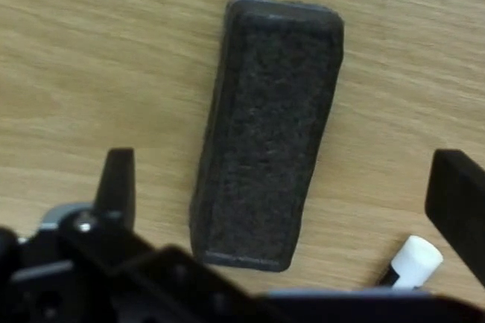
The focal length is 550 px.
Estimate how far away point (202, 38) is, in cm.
25.4
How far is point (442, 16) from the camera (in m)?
0.245
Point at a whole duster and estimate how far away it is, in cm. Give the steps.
Position in the image: (265, 136)
Opposite edges: (242, 267), (290, 1)
Apparent span = √((290 - 242)² + (267 - 1)²) = 270 px
Physical span ≈ 12.9 cm
Depth = focal length × physical span / apparent span = 550 × 12.9 / 270 = 26.3 cm
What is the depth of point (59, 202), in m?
0.290
